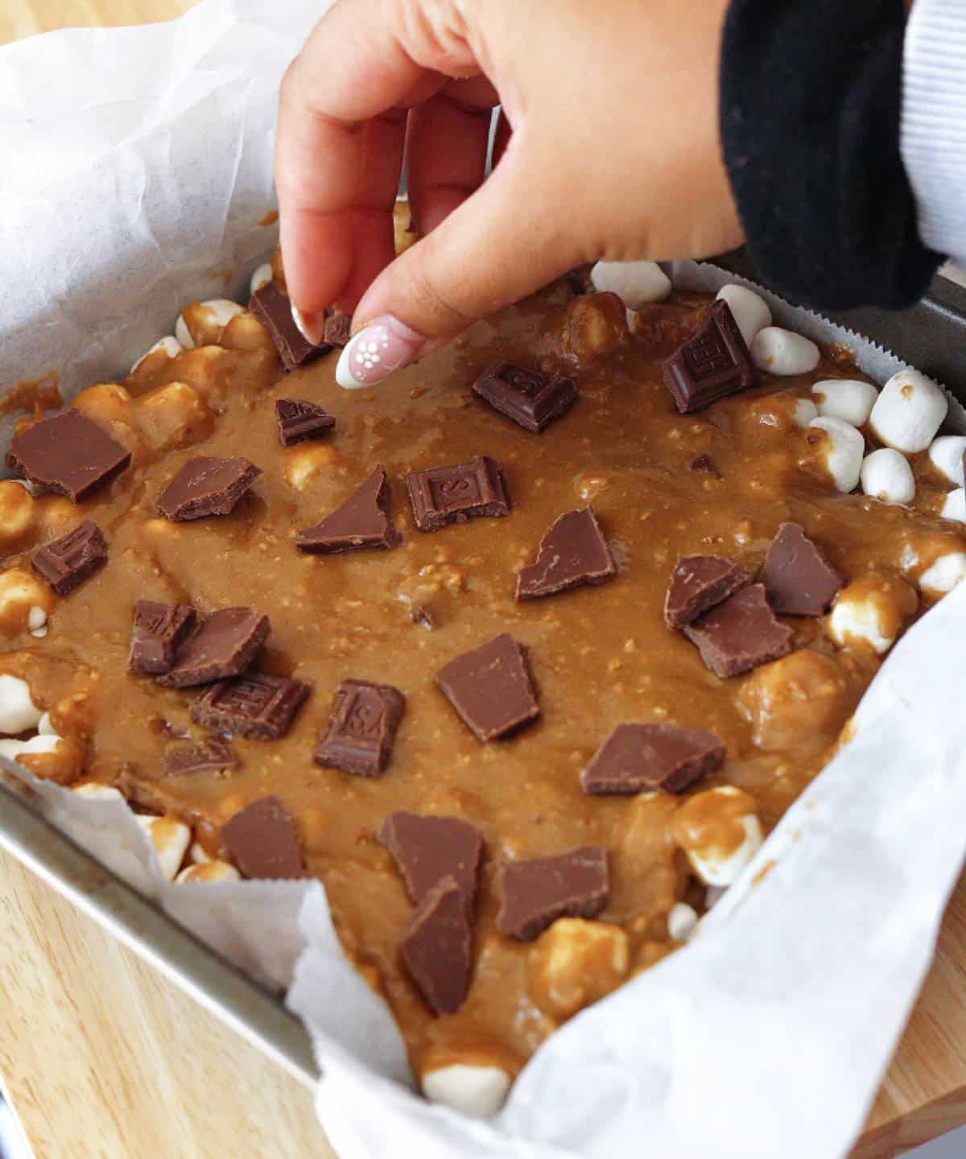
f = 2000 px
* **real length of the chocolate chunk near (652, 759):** 3 centimeters
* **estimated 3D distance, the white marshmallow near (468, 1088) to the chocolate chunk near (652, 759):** 8 centimeters
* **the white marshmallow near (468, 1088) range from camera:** 40 centimeters
